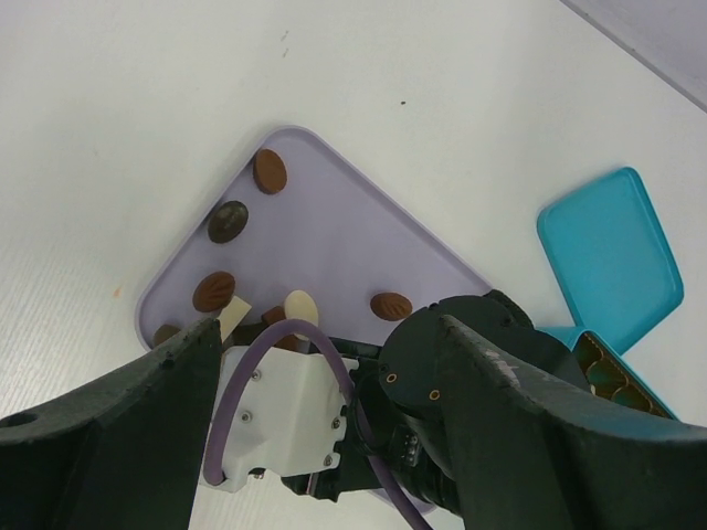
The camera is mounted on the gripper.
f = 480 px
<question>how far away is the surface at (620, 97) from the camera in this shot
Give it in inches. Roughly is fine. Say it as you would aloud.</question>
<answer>Twenty-four inches</answer>
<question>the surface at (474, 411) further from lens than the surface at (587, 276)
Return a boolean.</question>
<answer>False</answer>
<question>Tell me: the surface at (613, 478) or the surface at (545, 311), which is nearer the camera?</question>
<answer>The surface at (613, 478)</answer>
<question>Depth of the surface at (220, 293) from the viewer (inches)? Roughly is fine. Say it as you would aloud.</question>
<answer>Fourteen inches</answer>
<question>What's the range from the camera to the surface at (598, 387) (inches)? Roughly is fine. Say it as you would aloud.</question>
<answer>Nineteen inches</answer>
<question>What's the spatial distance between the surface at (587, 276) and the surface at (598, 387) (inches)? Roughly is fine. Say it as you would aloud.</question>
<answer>Five inches</answer>
